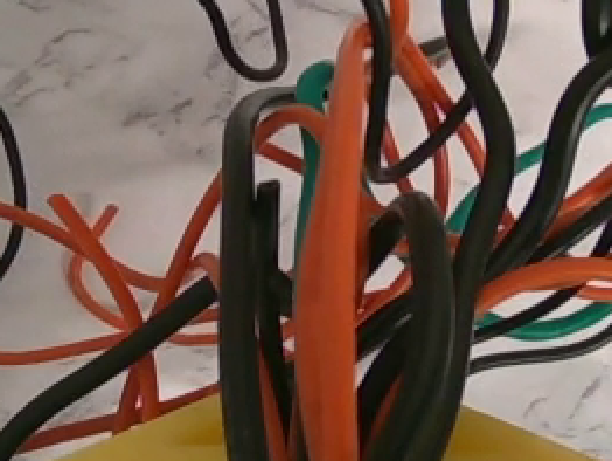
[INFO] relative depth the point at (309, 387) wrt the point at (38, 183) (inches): -3.2
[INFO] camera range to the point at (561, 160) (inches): 3.5
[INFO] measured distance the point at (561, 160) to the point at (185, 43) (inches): 3.3
